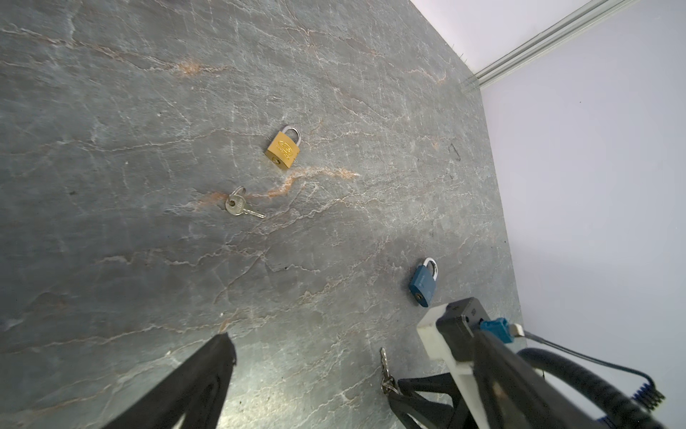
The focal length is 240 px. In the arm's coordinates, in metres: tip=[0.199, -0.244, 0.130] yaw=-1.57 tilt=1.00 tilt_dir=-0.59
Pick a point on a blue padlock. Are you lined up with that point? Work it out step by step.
Blue padlock: at (422, 285)
Spot straight below the gripper: (239, 324)
Gap right in the image ≈ 0.217 m
Gap up in the image ≈ 0.030 m
Image right, in the arm's axes = (cos(yaw), sin(yaw)) = (cos(-1.57), sin(-1.57)) = (0.001, -1.000)
Image up, in the arm's axes = (-sin(yaw), cos(yaw)) = (1.000, 0.001)
Move = gap right · image right + gap up · image up = 0.217 · (0.001, -1.000) + 0.030 · (1.000, 0.001) = (0.030, -0.217) m
Goal = tip + move = (0.199, -0.244) + (0.030, -0.217) = (0.229, -0.461) m
Length of the move = √(0.030² + (-0.217)²) = 0.219 m
Lined up (within 0.02 m)? 0.219 ≥ 0.02, so no
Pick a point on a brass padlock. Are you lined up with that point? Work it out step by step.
Brass padlock: at (282, 152)
Spot straight below the gripper: (239, 324)
Gap right in the image ≈ 0.016 m
Gap up in the image ≈ 0.135 m
Image right, in the arm's axes = (cos(yaw), sin(yaw)) = (cos(-1.57), sin(-1.57)) = (0.001, -1.000)
Image up, in the arm's axes = (-sin(yaw), cos(yaw)) = (1.000, 0.001)
Move = gap right · image right + gap up · image up = 0.016 · (0.001, -1.000) + 0.135 · (1.000, 0.001) = (0.135, -0.016) m
Goal = tip + move = (0.199, -0.244) + (0.135, -0.016) = (0.334, -0.260) m
Length of the move = √(0.135² + (-0.016)²) = 0.136 m
Lined up (within 0.02 m)? 0.136 ≥ 0.02, so no
